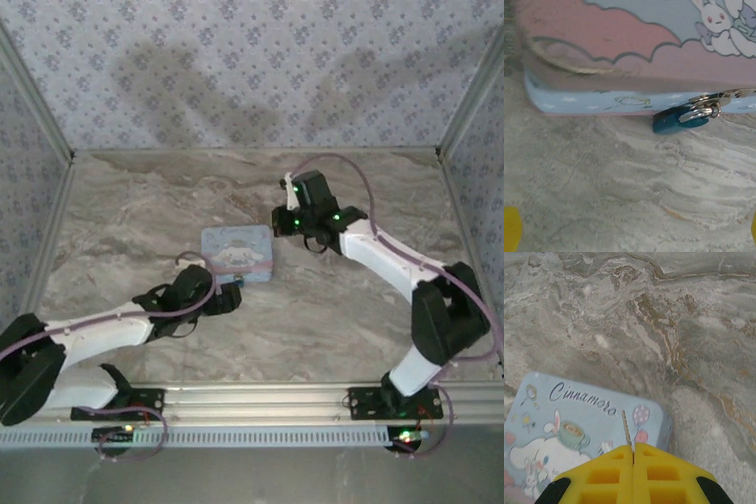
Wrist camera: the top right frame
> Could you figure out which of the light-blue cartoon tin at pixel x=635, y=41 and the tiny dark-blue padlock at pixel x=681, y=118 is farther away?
the tiny dark-blue padlock
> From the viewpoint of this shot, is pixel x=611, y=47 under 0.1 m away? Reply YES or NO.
YES
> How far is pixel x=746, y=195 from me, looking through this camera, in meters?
0.178 m
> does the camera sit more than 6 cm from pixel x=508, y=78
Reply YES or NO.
YES
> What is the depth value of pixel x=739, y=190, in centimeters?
17.5 cm
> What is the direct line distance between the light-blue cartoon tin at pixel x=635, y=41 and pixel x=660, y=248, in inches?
4.9 in
